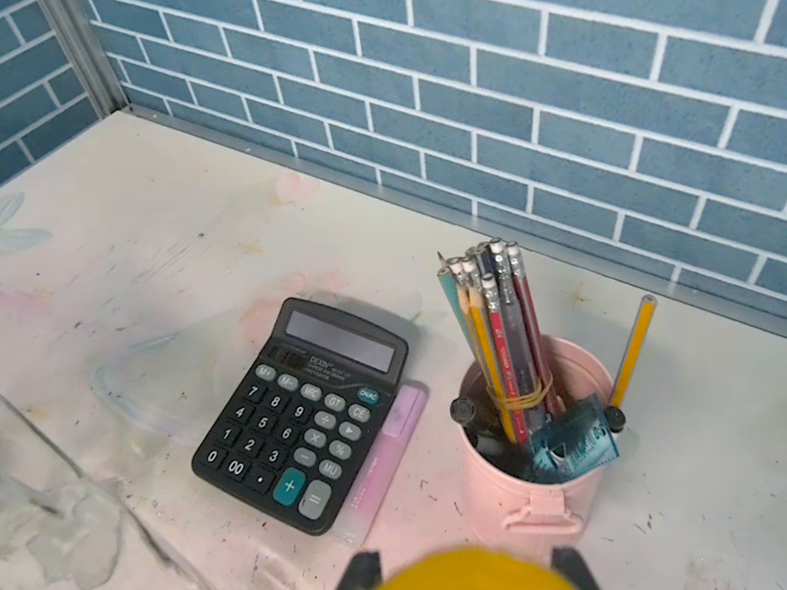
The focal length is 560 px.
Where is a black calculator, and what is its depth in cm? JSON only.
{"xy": [282, 453], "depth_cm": 41.6}
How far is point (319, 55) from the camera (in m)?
0.584
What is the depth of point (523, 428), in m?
0.315
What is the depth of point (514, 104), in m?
0.511
